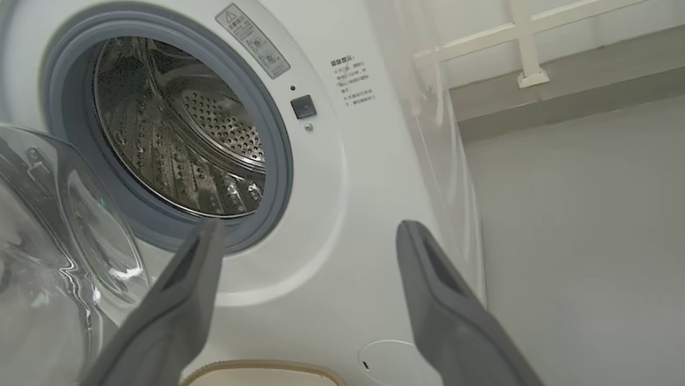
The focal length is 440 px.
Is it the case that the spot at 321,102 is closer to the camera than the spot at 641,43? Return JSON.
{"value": true}

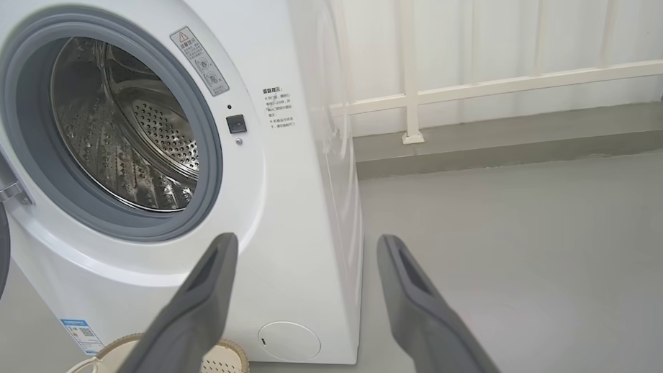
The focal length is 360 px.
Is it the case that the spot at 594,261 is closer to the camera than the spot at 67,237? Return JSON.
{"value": false}

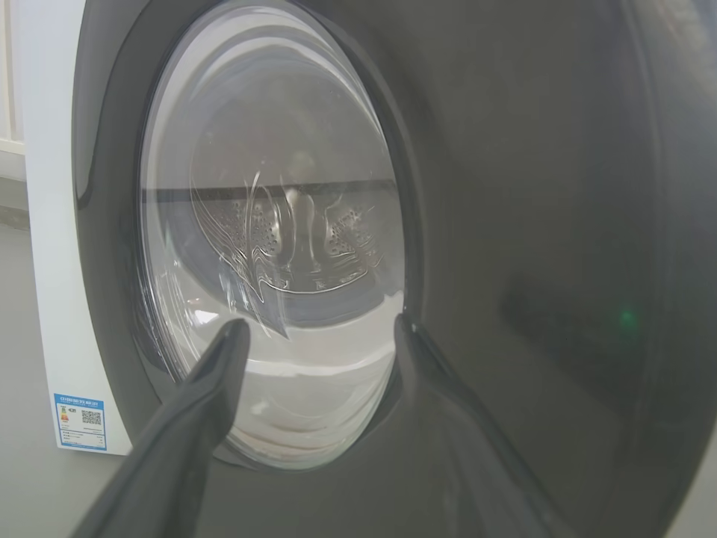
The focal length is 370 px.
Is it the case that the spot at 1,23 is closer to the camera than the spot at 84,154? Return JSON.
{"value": false}

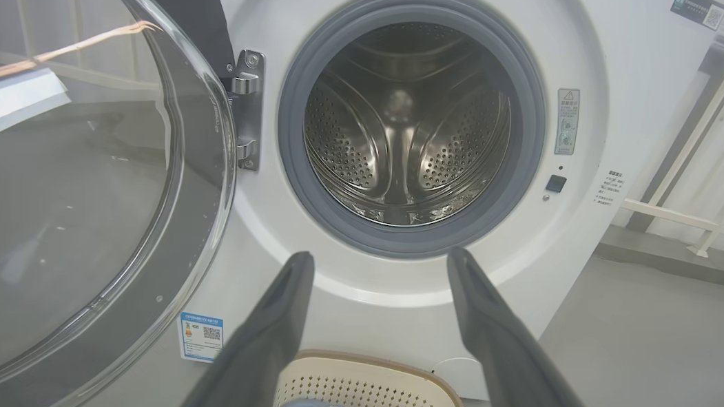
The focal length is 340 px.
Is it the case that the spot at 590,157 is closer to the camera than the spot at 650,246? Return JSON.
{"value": true}

